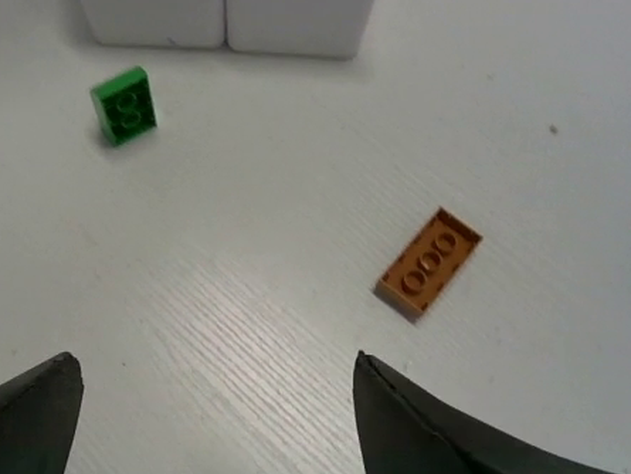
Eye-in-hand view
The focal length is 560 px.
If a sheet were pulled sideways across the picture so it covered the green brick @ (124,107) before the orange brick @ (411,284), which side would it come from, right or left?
left
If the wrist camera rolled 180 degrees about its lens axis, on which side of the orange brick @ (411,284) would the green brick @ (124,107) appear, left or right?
right
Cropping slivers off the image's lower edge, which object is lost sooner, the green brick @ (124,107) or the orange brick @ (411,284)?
the orange brick
